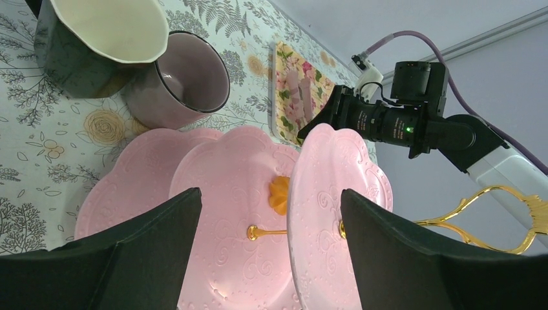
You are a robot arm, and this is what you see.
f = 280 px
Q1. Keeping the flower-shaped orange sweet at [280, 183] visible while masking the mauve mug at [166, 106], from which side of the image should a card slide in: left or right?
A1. left

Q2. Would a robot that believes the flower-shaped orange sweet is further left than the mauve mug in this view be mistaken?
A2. yes

